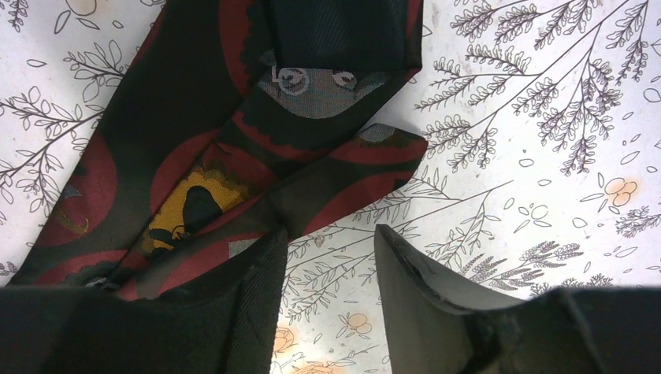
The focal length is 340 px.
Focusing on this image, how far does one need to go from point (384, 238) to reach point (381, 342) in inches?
3.71

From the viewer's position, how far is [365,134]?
0.135 metres

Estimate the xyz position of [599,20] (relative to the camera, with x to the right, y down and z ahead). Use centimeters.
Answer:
(10.1, -6.3, 12.7)

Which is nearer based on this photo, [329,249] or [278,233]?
[278,233]

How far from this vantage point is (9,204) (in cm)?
13.8

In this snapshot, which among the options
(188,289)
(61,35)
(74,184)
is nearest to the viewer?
(188,289)

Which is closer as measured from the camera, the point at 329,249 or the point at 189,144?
the point at 189,144

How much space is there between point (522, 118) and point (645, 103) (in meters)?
0.054

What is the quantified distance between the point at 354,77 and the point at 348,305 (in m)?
0.114

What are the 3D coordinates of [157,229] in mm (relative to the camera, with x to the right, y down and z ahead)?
(-73, 18, 145)

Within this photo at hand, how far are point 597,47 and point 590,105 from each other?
0.91 inches

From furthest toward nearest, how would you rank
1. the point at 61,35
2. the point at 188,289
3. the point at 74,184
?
the point at 74,184, the point at 61,35, the point at 188,289

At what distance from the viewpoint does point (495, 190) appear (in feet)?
0.506

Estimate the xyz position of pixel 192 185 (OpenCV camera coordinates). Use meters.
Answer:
(-0.056, -0.001, 0.138)

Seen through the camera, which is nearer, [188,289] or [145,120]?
[188,289]

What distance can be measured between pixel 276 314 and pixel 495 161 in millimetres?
111

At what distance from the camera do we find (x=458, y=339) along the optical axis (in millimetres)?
53

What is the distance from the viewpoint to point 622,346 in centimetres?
3.0

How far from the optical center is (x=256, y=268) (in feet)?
0.307

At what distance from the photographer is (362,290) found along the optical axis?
17.3 centimetres

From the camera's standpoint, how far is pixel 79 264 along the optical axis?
0.149 m

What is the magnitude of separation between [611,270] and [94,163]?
0.256 metres

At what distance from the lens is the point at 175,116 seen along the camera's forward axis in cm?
12.7
